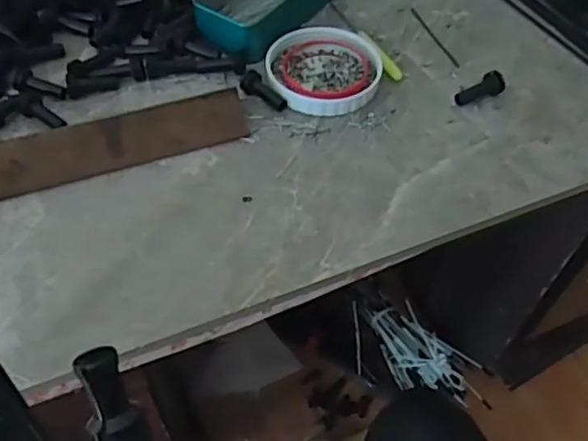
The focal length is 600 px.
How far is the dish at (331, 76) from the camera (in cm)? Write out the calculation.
Edges: (265, 71), (383, 71)
Real span ≈ 9.4 cm
Span in pixels = 383 - 265 = 118 px
Depth = focal length × real span / span in pixels = 600 × 9.4 / 118 = 47.8 cm
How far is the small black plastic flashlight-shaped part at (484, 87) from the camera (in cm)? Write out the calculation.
Edges: (456, 104), (502, 75)
Real span ≈ 4.2 cm
Span in pixels = √((502 - 456)² + (104 - 75)²) = 54 px
Depth = focal length × real span / span in pixels = 600 × 4.2 / 54 = 46.7 cm
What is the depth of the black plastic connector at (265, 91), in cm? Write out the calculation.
Edges: (243, 74), (281, 111)
Real span ≈ 4.0 cm
Span in pixels = √((281 - 243)² + (111 - 74)²) = 53 px
Depth = focal length × real span / span in pixels = 600 × 4.0 / 53 = 45.3 cm
